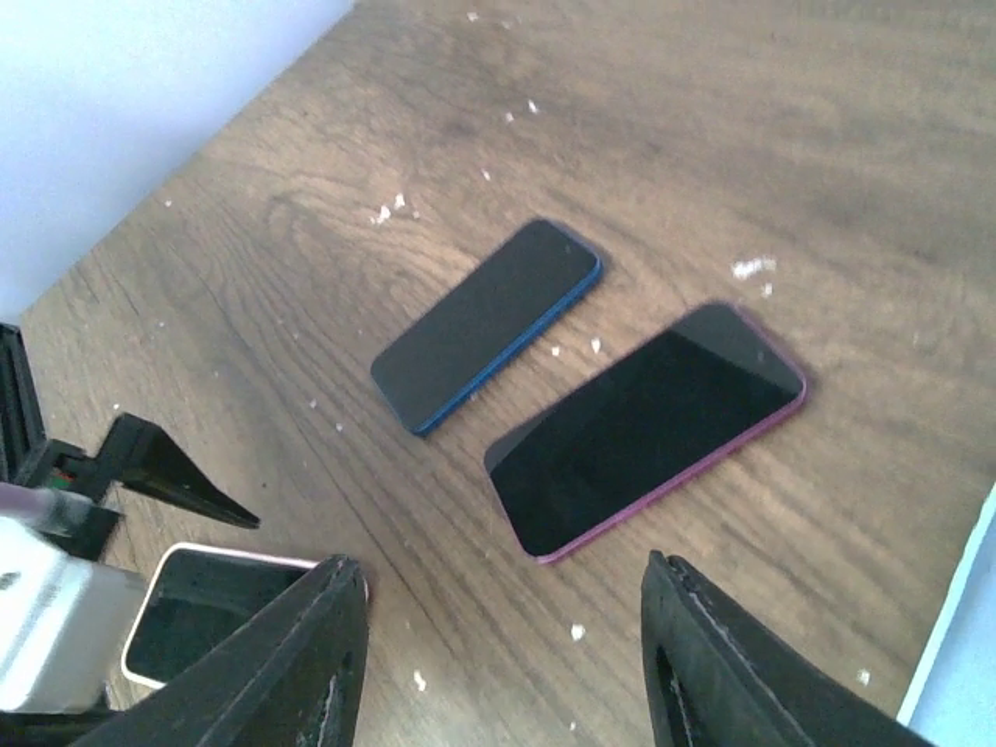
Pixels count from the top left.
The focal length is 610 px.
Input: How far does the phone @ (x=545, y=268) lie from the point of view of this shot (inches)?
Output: 14.1 in
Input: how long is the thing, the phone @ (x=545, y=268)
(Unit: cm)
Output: 14.8 cm
